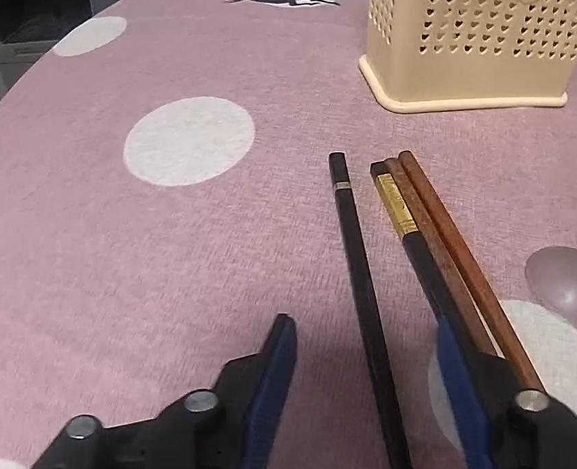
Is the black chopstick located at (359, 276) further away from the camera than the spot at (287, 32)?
no

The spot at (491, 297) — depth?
The camera is 137 millimetres from the spot at (491, 297).

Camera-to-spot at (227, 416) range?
The spot at (227, 416) sits about 80 millimetres away.

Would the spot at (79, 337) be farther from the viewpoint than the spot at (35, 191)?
no

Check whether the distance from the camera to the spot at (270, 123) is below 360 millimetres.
yes

